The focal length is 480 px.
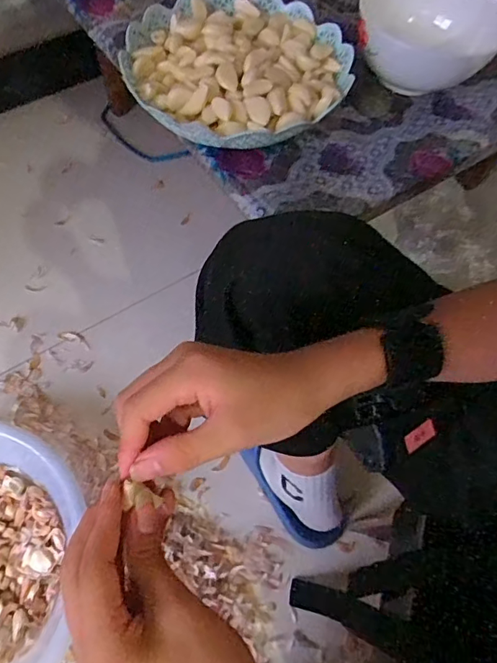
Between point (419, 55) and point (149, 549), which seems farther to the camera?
point (419, 55)

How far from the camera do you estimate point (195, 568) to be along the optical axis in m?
0.612

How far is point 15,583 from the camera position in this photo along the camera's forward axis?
58.0 centimetres

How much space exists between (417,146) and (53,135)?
29.30 inches

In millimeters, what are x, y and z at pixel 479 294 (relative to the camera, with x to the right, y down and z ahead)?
(152, -25, 349)

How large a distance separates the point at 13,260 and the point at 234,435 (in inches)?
28.15

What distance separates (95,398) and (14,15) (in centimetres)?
72.5

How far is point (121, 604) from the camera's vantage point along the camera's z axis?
7.84 inches

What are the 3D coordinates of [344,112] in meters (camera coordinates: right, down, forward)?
(0.091, -0.221, 0.495)

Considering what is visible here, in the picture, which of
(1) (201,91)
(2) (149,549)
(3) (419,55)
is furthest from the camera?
(3) (419,55)

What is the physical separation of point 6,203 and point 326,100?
678 mm

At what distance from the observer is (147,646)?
0.191 m

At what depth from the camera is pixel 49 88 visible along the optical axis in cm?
94.7

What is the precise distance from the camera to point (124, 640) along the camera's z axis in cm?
18.9

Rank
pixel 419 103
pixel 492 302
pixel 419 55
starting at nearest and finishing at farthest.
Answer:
pixel 492 302 < pixel 419 55 < pixel 419 103

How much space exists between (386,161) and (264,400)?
1.061ft

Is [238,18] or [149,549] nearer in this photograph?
[149,549]

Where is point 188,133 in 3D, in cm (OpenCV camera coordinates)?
(-5.4, -16.8, 40.0)

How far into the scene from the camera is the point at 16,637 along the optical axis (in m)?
0.537

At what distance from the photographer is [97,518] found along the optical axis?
220mm

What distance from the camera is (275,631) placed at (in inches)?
24.22

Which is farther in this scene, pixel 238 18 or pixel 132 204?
pixel 132 204

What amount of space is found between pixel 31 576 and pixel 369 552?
445 mm
